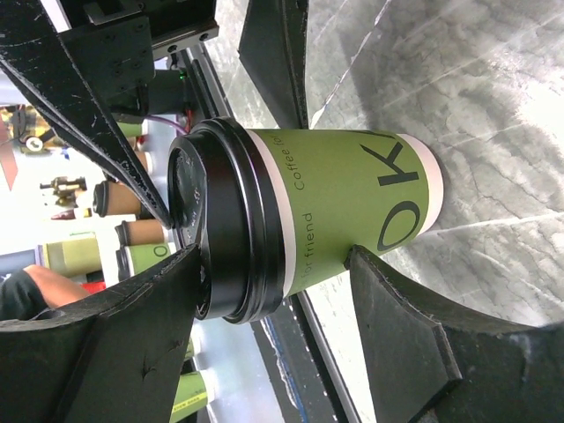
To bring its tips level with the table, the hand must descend 9.5 cm.
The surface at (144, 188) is 13.8 cm above the table.
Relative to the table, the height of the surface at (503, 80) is 0.0 cm.
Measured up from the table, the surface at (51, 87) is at 16.7 cm.
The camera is 16.4 cm above the table.
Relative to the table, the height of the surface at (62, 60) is 16.3 cm.
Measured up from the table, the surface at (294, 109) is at 5.9 cm.
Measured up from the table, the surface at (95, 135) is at 15.5 cm.
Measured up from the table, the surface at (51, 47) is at 16.5 cm.
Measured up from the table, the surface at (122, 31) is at 13.8 cm.
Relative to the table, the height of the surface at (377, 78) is 0.0 cm.
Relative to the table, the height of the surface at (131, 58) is 13.3 cm.
